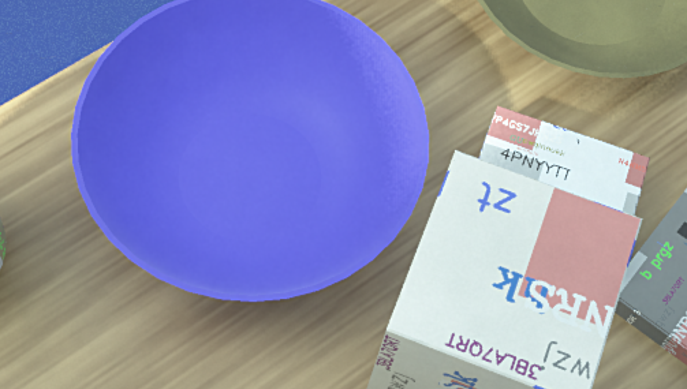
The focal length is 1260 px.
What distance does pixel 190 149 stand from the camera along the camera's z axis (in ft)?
2.187

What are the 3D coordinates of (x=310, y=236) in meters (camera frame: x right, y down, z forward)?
(-0.017, 0.022, 0.649)

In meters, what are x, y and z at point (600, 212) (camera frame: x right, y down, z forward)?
(0.094, 0.006, 0.463)

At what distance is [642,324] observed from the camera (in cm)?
64.0

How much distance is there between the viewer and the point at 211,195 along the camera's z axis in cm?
65.6

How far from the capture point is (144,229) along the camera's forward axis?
2.057 feet

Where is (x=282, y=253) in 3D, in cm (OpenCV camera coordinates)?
(-3.1, 3.0, 64.3)

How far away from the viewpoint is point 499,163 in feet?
2.132

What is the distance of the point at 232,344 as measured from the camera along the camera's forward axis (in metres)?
0.626

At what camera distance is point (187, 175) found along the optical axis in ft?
2.165

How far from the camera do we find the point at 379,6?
2.365 ft

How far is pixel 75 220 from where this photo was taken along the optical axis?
2.126 feet
